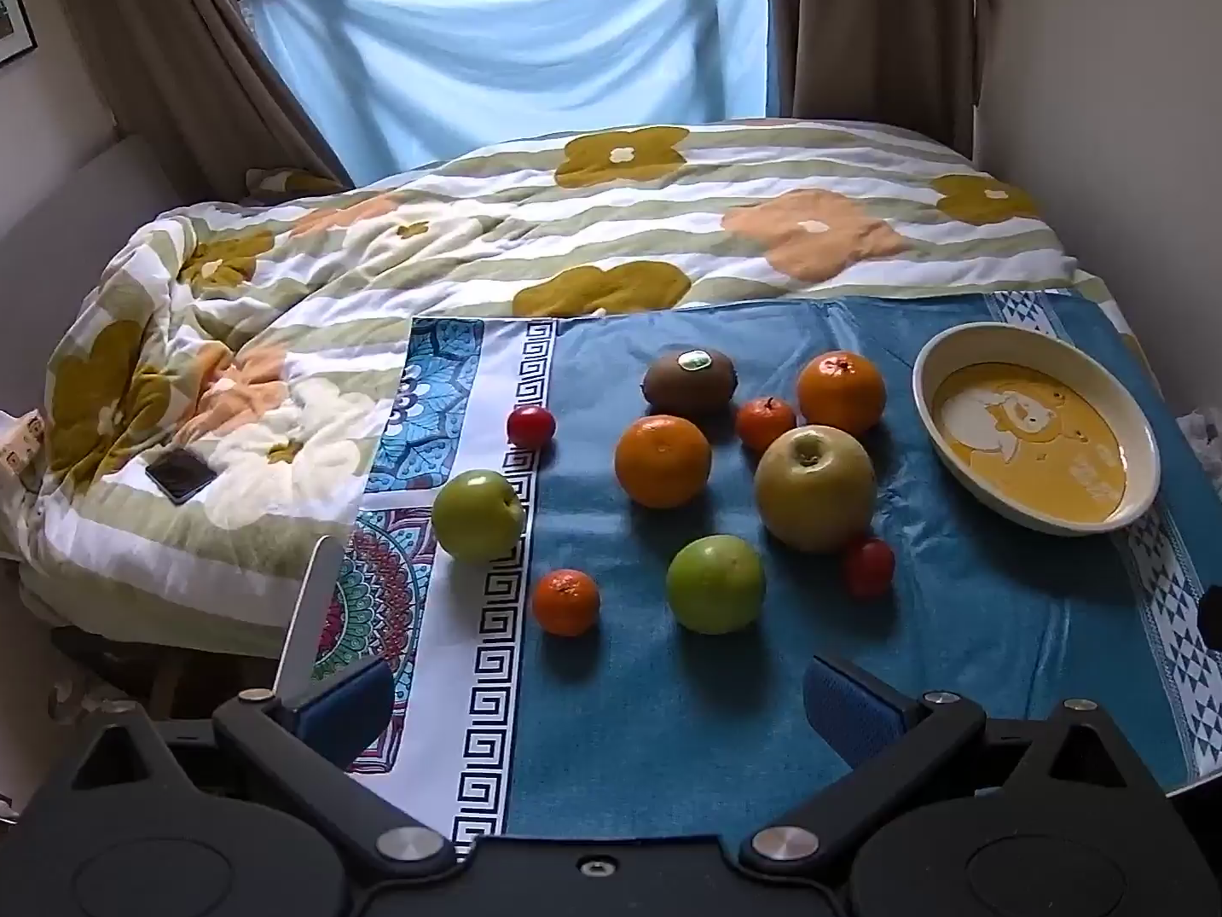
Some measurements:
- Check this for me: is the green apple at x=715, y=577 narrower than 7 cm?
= Yes.
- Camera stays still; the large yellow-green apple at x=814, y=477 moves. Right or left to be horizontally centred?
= left
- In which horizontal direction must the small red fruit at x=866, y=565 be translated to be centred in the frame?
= left
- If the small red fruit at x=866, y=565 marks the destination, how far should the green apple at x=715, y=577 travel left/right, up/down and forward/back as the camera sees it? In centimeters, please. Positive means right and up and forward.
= (9.2, 0.4, 1.0)
